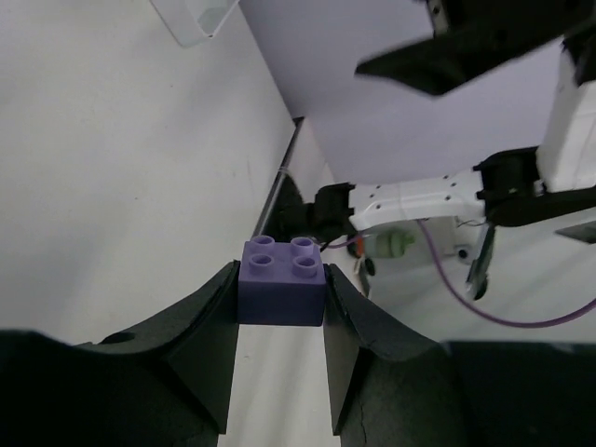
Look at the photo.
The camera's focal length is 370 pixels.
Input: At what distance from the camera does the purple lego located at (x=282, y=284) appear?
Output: 12.2 cm.
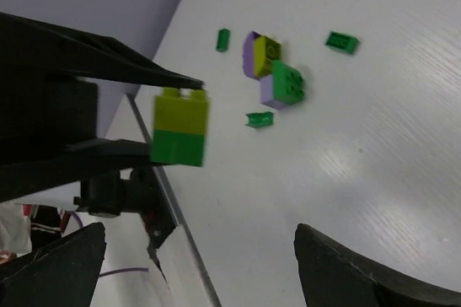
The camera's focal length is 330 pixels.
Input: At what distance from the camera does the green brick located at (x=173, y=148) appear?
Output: 19.5 cm.
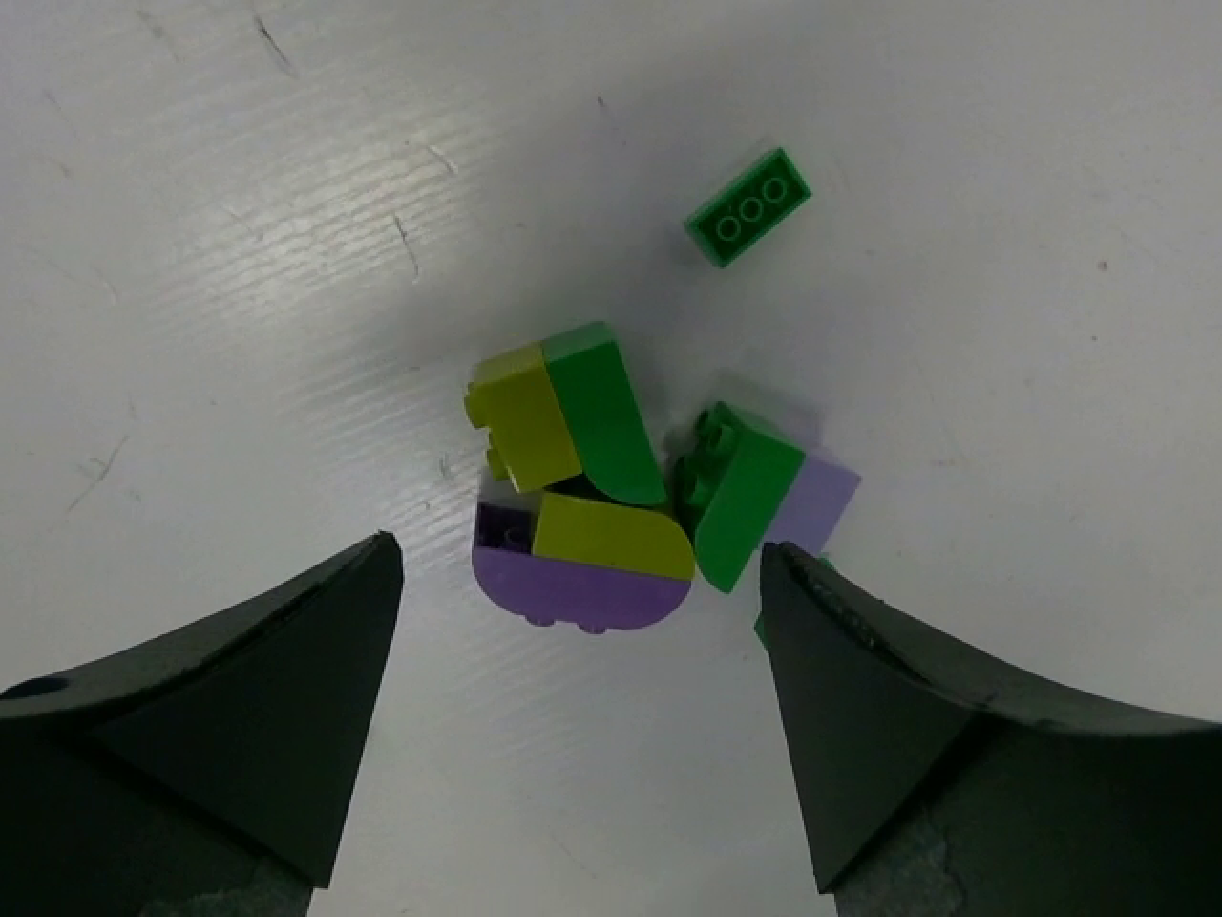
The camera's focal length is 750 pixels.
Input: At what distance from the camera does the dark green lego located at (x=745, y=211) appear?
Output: 20.7 cm.
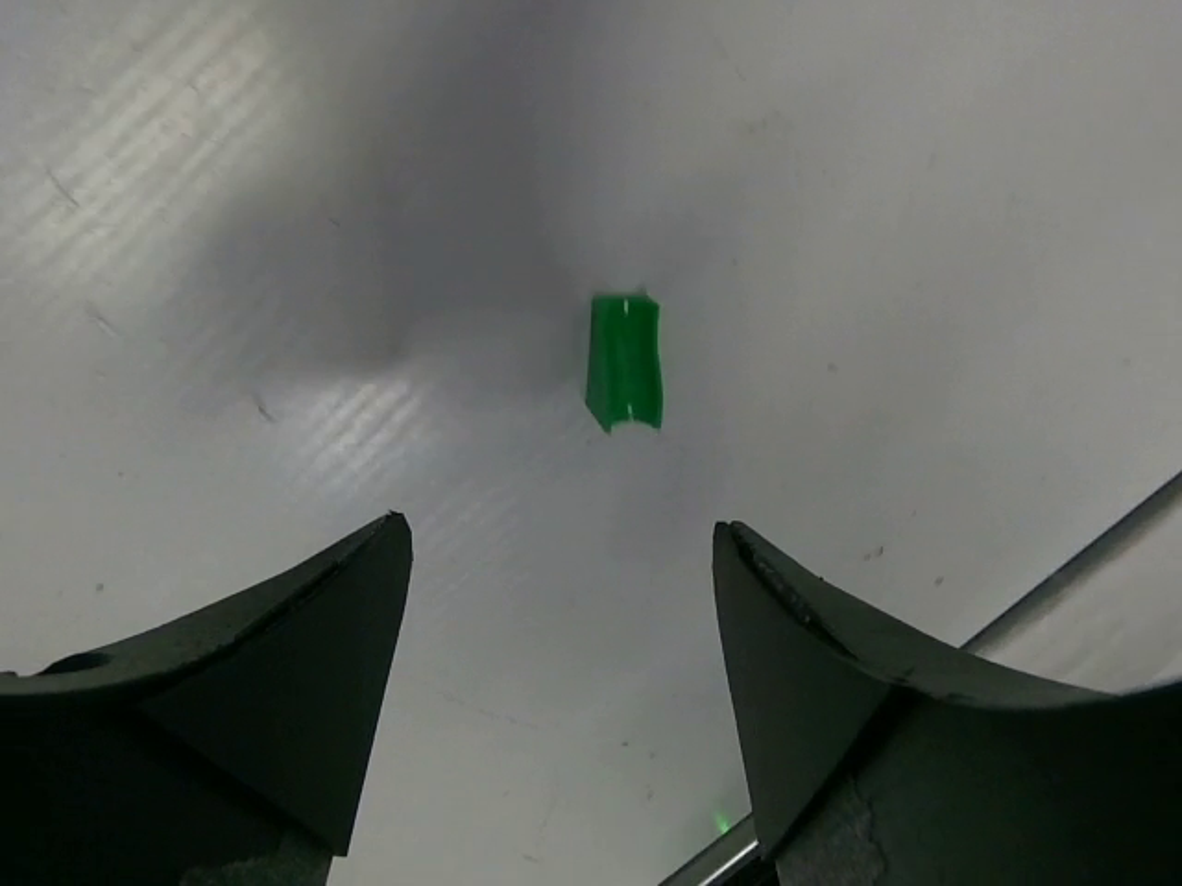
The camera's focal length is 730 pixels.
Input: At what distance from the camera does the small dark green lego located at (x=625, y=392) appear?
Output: 19.1 cm.
